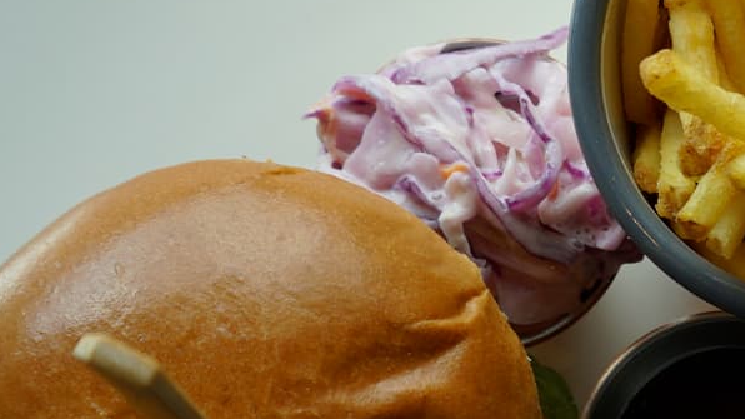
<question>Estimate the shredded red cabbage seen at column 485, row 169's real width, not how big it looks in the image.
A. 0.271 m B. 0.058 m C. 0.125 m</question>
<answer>B. 0.058 m</answer>
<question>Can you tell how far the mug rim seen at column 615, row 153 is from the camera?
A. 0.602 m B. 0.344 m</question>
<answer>B. 0.344 m</answer>
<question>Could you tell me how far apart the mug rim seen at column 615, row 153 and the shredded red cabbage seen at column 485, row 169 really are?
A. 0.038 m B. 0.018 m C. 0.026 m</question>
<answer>A. 0.038 m</answer>
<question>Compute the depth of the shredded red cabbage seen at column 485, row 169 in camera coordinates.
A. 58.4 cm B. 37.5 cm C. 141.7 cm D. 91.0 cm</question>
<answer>B. 37.5 cm</answer>
